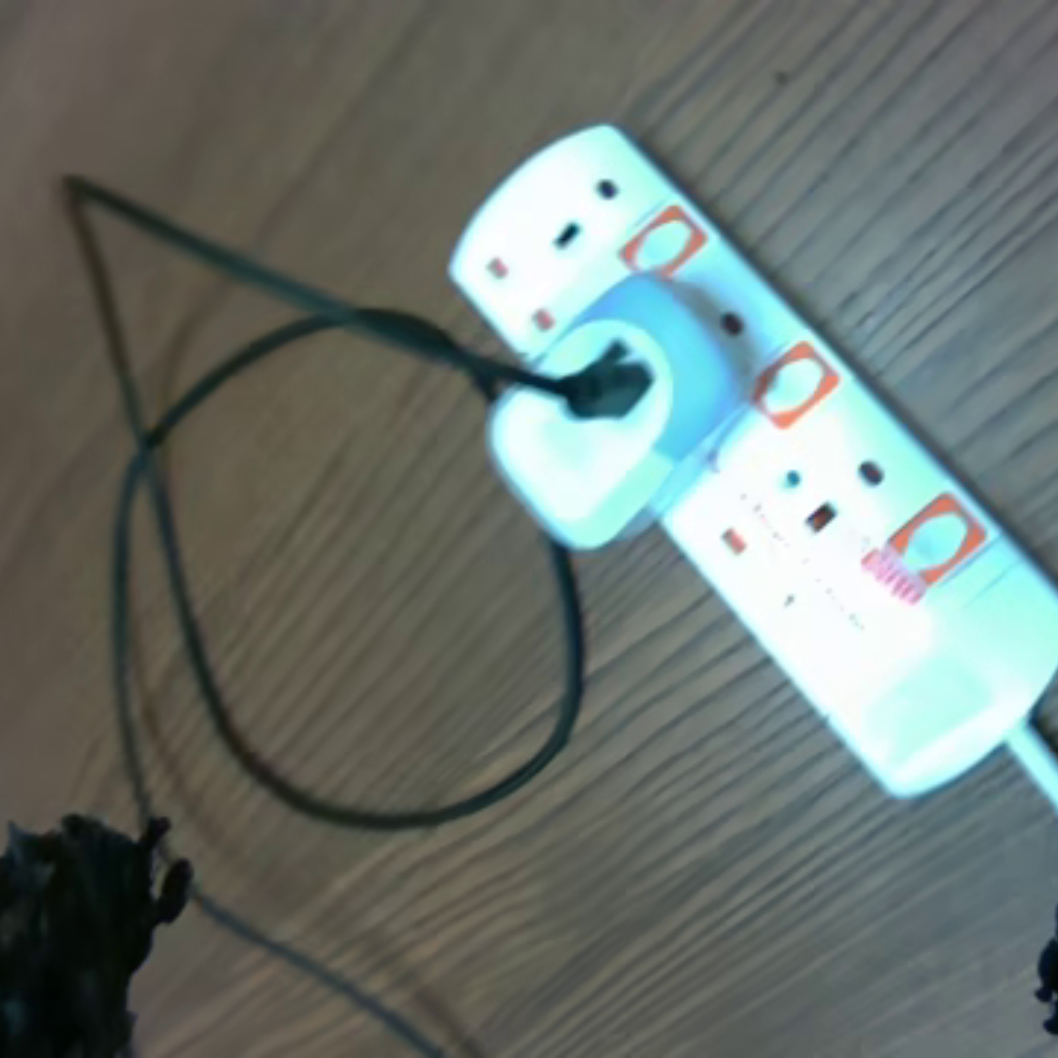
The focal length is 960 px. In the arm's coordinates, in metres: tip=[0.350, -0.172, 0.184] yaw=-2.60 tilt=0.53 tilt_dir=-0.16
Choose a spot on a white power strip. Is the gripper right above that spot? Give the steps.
White power strip: pixel (891, 598)
Where the gripper would land: (887, 605)
Offset right in the picture ~ 0.001 m
Offset up in the picture ~ 0.002 m
Picture right, in the arm's axes = (cos(yaw), sin(yaw)) = (cos(-2.60), sin(-2.60)) = (-0.857, -0.516)
Picture up, in the arm's axes = (-sin(yaw), cos(yaw)) = (0.516, -0.857)
Move = offset right * picture right + offset up * picture up = 0.001 * (-0.857, -0.516) + 0.002 * (0.516, -0.857) = (0.000, -0.002) m
Goal = tip + move = (0.350, -0.172) + (0.000, -0.002) = (0.350, -0.174) m
Distance to move = sqrt(0.000**2 + (-0.002)**2) = 0.002 m
Lined up (within 0.02 m)? 0.002 < 0.02, so yes
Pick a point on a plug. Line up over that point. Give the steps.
Plug: pixel (603, 445)
Where the gripper would land: (887, 605)
Offset right in the picture ~ -0.066 m
Offset up in the picture ~ 0.041 m
Picture right, in the arm's axes = (cos(yaw), sin(yaw)) = (cos(-2.60), sin(-2.60)) = (-0.857, -0.516)
Picture up, in the arm's axes = (-sin(yaw), cos(yaw)) = (0.516, -0.857)
Move = offset right * picture right + offset up * picture up = -0.066 * (-0.857, -0.516) + 0.041 * (0.516, -0.857) = (0.078, -0.001) m
Goal = tip + move = (0.350, -0.172) + (0.078, -0.001) = (0.428, -0.173) m
Distance to move = sqrt(0.078**2 + (-0.001)**2) = 0.078 m
Lined up already (within 0.02 m)? 0.078 >= 0.02, so no
